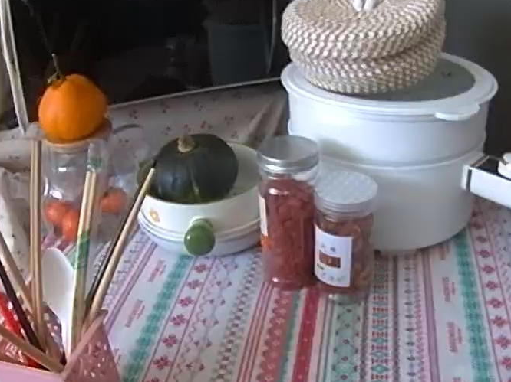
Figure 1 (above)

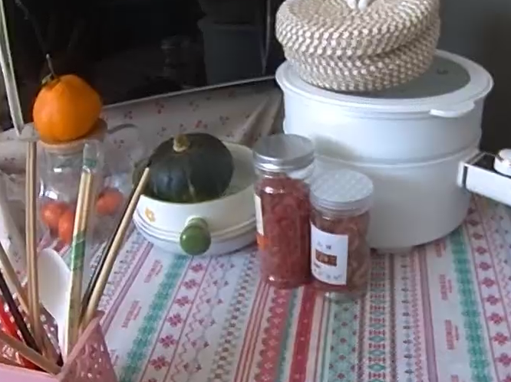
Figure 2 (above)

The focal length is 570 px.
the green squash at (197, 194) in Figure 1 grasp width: 9 centimetres
